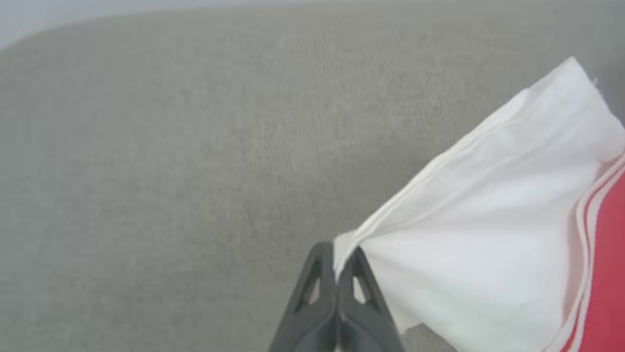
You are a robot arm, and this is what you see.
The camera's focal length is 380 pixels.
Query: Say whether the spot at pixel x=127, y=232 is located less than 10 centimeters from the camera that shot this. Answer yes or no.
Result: no
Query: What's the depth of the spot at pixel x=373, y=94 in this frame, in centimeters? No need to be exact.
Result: approximately 29 centimeters
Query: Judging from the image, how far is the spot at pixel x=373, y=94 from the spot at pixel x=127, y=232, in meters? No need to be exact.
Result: approximately 0.20 meters
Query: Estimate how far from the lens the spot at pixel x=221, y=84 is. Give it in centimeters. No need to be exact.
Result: approximately 30 centimeters
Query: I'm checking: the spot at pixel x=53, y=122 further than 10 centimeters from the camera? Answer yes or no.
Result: yes
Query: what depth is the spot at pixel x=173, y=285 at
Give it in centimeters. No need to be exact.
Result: approximately 24 centimeters
